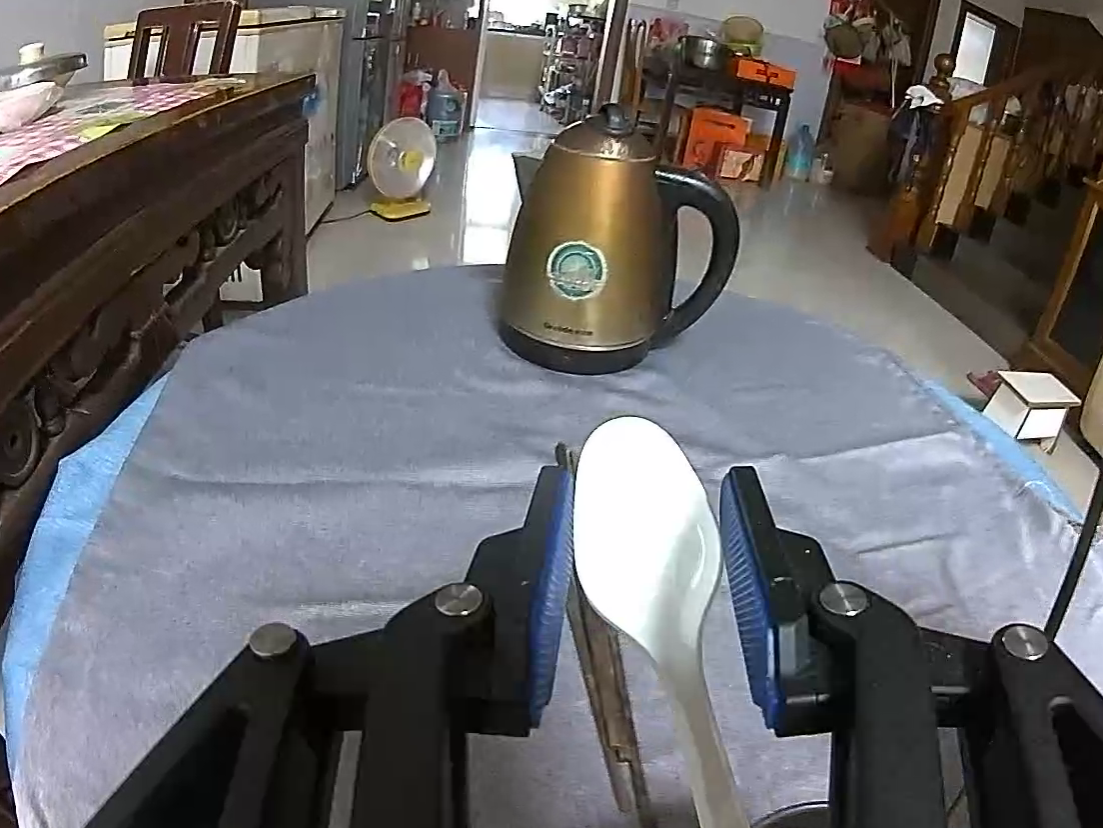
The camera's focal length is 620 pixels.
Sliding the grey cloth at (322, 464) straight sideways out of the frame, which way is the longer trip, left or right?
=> right
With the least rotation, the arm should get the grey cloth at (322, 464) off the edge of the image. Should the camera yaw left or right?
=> right
